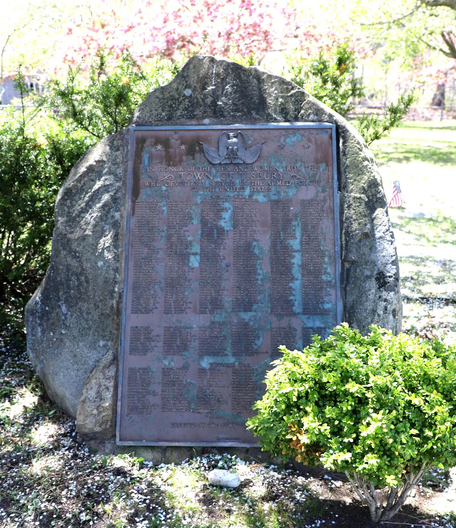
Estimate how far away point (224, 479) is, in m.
3.986
